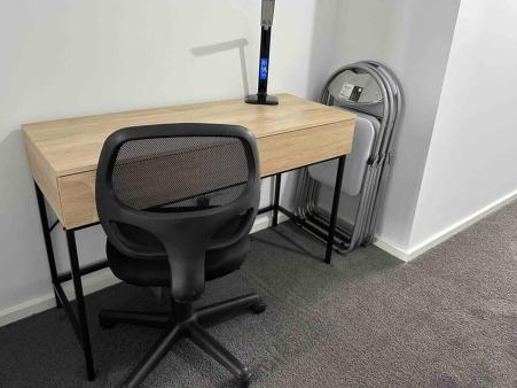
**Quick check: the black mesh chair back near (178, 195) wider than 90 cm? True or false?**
False.

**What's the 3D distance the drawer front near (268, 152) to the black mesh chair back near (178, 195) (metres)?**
0.453

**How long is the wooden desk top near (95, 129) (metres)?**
1.052

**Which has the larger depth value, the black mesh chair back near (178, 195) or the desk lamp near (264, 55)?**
desk lamp

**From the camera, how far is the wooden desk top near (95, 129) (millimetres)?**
1650

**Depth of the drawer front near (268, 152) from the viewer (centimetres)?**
174.8

